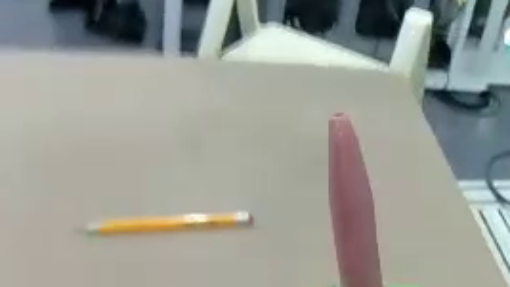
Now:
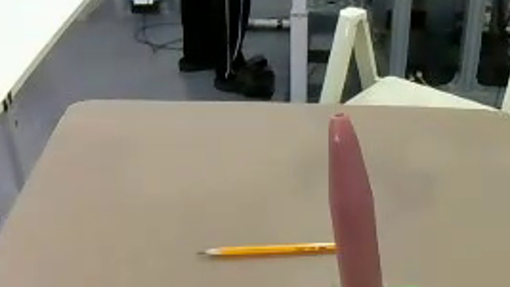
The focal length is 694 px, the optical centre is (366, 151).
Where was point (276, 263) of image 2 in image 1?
[163, 236]
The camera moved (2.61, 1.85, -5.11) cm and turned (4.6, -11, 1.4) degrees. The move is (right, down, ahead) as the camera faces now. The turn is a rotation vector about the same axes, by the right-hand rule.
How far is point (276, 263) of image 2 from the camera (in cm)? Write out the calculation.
Match in image 1: (163, 236)
Lens distortion: too large to triangulate
Estimated depth ≈ 65.5 cm
